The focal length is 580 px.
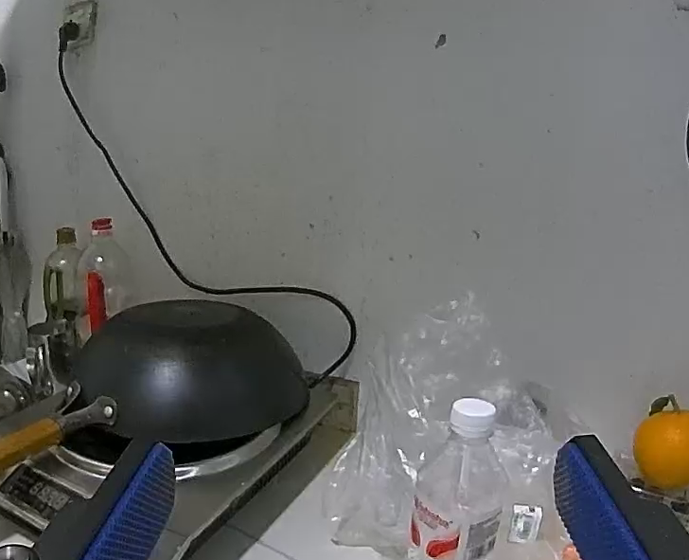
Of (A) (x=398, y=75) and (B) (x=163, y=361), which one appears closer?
(B) (x=163, y=361)

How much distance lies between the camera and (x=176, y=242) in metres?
0.899

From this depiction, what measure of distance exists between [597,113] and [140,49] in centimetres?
70.5

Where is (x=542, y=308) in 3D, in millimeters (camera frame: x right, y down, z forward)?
(240, 34, 677)

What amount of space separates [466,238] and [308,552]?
16.12 inches

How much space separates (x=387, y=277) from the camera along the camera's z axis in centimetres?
75.7

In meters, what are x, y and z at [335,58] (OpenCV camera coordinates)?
(-0.013, -0.292, 0.729)

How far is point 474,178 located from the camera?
2.241 feet

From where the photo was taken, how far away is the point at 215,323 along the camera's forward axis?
26.19 inches

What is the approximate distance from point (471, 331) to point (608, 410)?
25.8cm

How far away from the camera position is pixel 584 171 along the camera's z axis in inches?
24.59

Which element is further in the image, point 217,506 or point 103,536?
point 217,506

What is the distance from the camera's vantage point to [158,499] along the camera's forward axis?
11.1 centimetres

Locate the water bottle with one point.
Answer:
[453,535]

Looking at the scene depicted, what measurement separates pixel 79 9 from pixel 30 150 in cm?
29.9

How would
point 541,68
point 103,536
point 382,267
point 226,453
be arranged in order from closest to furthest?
point 103,536 → point 226,453 → point 541,68 → point 382,267

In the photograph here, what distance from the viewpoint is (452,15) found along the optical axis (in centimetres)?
65.3

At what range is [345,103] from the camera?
0.734 metres
